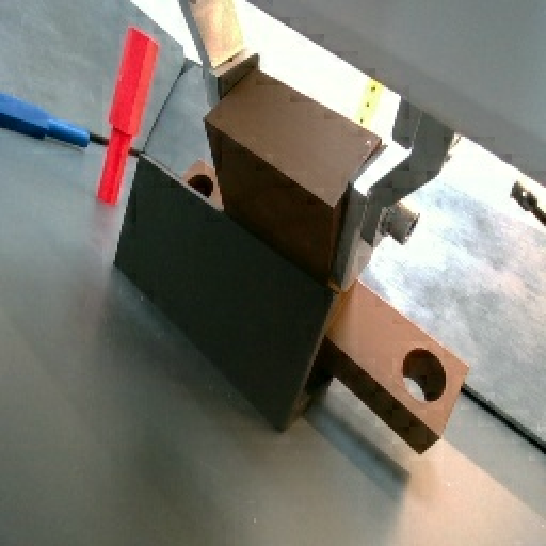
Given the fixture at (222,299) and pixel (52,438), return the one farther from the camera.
The fixture at (222,299)
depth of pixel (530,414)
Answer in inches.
11.5 inches
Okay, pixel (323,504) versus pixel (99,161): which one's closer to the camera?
Pixel (323,504)
